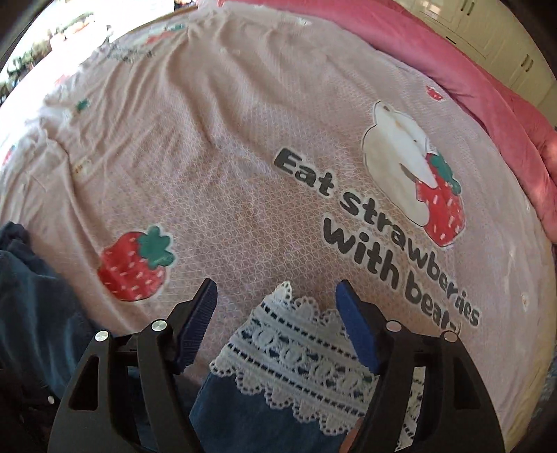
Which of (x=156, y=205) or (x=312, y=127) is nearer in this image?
(x=156, y=205)

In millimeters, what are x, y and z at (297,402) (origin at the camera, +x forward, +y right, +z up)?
(92, 12, -98)

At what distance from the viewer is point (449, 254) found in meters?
0.149

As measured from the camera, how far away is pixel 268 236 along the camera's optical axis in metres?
0.142

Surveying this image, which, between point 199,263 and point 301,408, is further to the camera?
point 199,263

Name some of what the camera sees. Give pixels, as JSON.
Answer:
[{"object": "lace hem", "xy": [296, 352]}, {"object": "pink quilt", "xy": [487, 105]}]

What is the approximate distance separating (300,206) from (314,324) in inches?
3.21

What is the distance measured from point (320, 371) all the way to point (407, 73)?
0.429 meters

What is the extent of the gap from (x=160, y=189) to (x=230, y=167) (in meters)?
0.059

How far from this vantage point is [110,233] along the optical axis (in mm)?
134

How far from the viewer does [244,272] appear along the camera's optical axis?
13.3 centimetres

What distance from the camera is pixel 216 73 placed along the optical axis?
0.664ft

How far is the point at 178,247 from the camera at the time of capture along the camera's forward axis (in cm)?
13.6

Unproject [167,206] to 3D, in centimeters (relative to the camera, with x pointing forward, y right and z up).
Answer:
(14.5, -8.2, 1.7)

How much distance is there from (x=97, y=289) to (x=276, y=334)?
0.138 m

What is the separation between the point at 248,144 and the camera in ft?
0.544

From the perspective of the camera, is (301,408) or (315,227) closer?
(301,408)

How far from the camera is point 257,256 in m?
0.137
